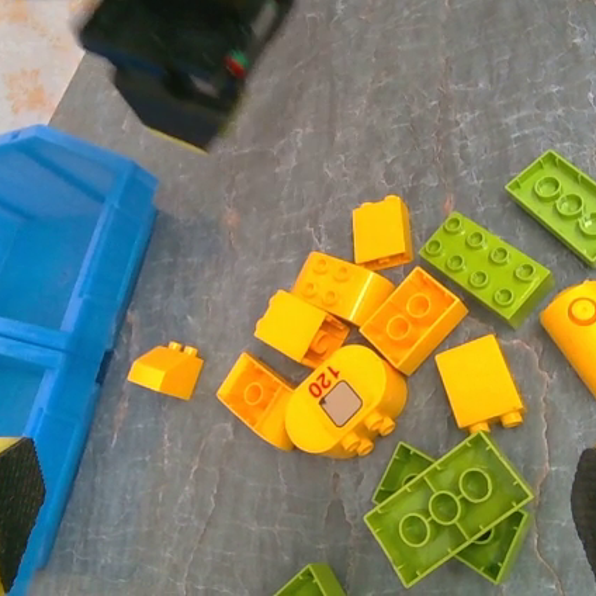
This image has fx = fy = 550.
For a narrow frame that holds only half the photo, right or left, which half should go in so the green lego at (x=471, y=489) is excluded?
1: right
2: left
2
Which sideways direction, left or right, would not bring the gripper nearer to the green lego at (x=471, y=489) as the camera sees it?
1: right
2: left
2
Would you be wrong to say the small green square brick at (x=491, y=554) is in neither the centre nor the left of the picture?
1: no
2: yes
1
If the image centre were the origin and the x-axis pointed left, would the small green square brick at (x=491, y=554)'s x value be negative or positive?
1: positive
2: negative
2
